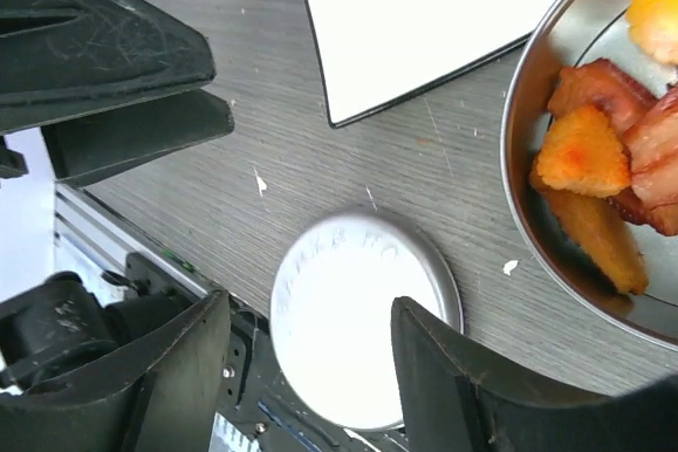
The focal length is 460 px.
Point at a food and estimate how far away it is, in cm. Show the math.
Position in the image: (583, 159)
Edges: (558, 120), (602, 197)
Size in pixels = √((602 - 558)² + (197 - 120)²) = 89 px
Physical size ≈ 3.3 cm
Distance from the camera = focal length · physical size / size in pixels = 460 · 3.3 / 89 = 17.1 cm
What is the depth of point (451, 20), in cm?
22.1
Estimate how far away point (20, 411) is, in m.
0.046
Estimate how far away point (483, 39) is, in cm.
21.1
